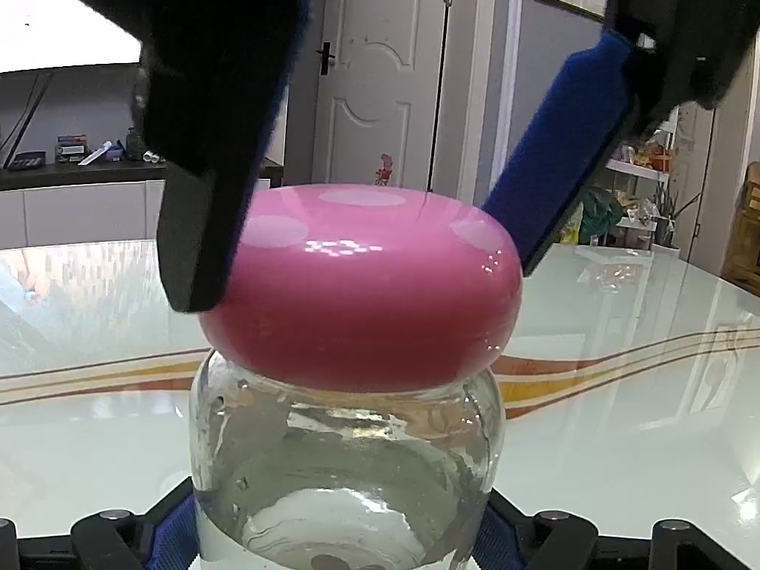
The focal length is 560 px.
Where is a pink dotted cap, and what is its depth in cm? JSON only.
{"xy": [352, 287], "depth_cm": 7.0}
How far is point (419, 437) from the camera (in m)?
0.087
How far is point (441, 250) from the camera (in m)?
0.072
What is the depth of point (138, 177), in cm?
146.9
